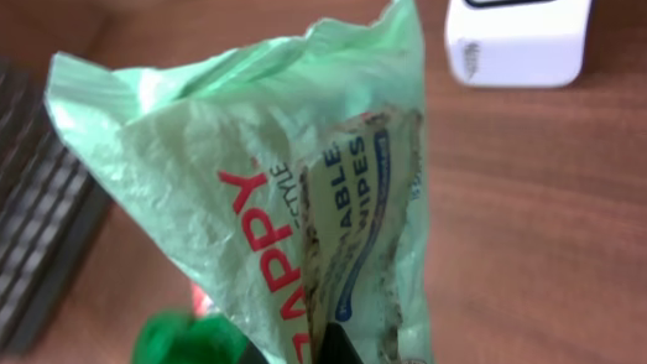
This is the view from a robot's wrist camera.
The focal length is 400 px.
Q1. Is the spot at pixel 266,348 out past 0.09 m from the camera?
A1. no

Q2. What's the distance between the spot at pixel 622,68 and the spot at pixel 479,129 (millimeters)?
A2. ~100 mm

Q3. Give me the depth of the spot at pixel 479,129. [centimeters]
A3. ~32.7 cm

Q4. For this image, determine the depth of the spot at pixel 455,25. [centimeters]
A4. ~30.6 cm

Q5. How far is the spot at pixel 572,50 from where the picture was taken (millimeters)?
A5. ~277 mm

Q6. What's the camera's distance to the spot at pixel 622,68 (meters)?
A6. ~0.295 m

